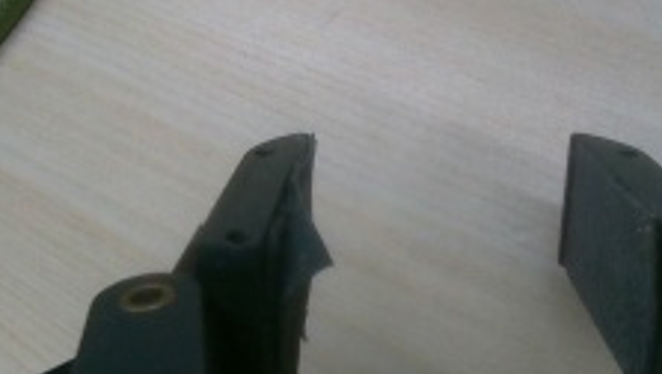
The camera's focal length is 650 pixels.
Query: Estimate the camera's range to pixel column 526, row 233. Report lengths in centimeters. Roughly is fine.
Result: Around 12 cm.
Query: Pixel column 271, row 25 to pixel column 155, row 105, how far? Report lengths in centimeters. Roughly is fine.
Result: About 3 cm, straight-line.
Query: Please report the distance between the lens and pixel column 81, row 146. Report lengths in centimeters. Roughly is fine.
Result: Approximately 15 cm.
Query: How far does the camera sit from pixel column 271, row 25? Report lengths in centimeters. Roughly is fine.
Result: Its depth is about 15 cm.
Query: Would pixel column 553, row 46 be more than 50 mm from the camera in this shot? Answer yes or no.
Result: yes
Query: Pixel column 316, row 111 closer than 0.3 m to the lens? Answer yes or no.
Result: yes
